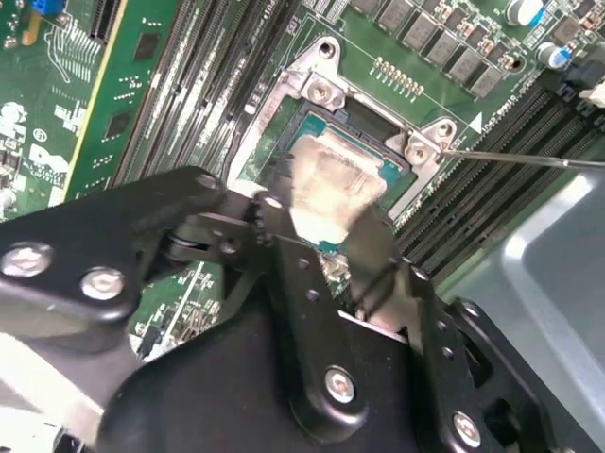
the spot at <156, 161> camera range ... 155 mm
the spot at <473, 287> observed depth ... 185 mm
the spot at <376, 107> vs the spot at <415, 276> nearer ... the spot at <415, 276>
foreground pick, the spot at <397, 170> vs the spot at <174, 46> ... the spot at <174, 46>
the spot at <161, 75> camera depth ... 135 mm
